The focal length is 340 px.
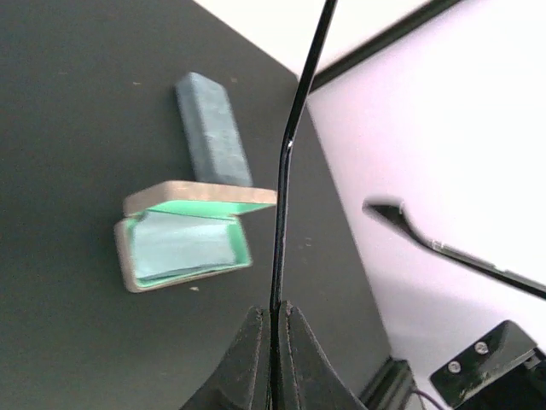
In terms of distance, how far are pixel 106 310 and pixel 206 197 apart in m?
0.12

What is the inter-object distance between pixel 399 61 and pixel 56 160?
0.77 meters

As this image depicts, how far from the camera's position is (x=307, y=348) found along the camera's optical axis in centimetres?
6.7

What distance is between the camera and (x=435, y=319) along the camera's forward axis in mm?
731

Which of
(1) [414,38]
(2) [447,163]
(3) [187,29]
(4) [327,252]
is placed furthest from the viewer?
(1) [414,38]

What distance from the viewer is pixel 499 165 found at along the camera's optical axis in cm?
67.7

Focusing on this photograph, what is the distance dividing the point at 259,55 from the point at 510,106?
1.730ft

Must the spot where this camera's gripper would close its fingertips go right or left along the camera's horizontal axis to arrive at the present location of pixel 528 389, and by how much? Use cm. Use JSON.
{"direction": "right", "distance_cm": 15.2}

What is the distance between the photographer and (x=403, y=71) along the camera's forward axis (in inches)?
31.02

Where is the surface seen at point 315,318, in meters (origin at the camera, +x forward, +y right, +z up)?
(0.519, 0.064, -0.172)

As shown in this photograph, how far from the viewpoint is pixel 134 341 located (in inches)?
10.94

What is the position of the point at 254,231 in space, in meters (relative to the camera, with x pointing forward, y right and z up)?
(0.471, -0.027, -0.034)

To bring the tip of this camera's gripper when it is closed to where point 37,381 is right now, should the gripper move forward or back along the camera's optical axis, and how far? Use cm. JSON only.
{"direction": "forward", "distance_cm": 12.1}

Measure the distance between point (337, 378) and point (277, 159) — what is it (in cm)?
56.0

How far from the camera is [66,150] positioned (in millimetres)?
288

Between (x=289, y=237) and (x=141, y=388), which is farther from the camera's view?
(x=289, y=237)

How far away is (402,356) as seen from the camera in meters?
0.77

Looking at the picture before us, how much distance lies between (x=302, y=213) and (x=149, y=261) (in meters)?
0.34

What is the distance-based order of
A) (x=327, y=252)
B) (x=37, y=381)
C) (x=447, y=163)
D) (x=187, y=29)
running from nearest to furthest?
(x=37, y=381)
(x=187, y=29)
(x=327, y=252)
(x=447, y=163)

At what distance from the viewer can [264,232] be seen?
490 millimetres

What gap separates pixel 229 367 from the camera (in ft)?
0.20

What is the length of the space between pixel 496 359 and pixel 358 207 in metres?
0.66

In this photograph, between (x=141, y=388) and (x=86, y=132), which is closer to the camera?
(x=141, y=388)

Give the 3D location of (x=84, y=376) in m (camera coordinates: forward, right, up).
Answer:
(0.239, -0.137, -0.122)

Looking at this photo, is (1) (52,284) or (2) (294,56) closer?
(1) (52,284)

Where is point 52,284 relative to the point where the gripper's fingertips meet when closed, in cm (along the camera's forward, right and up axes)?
(14.7, -16.4, -2.3)

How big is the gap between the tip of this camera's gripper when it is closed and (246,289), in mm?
326
